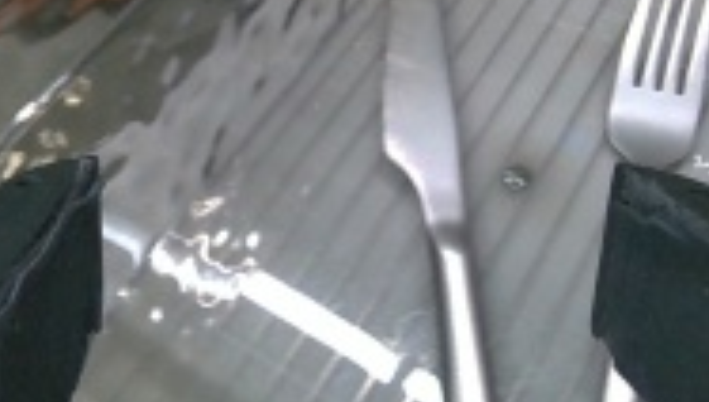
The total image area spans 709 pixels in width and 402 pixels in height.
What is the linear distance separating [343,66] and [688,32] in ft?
0.349

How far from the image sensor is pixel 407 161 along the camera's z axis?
0.237 meters

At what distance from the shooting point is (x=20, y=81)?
194mm

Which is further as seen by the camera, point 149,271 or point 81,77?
point 149,271

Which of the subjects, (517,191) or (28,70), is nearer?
(28,70)

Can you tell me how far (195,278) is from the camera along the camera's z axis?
221 mm

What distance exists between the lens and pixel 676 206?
9.1cm

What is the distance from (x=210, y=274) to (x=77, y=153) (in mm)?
59

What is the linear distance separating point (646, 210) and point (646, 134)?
0.509 feet

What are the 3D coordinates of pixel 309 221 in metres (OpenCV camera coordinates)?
(-0.013, 0.006, 0.229)

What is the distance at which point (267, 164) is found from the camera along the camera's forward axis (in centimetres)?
23.9

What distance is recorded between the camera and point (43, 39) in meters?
0.194

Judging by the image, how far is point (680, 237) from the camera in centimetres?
9.0

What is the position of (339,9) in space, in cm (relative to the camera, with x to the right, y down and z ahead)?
(-0.5, -6.1, 26.1)

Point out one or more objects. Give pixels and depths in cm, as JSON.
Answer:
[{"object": "plain steel table knife", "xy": [434, 191], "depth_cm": 23.2}, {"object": "steel fork", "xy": [657, 77], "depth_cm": 25.3}]

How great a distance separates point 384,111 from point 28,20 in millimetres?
106

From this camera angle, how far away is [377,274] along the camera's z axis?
221 millimetres

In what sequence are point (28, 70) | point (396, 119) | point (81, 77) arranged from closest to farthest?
point (81, 77), point (28, 70), point (396, 119)
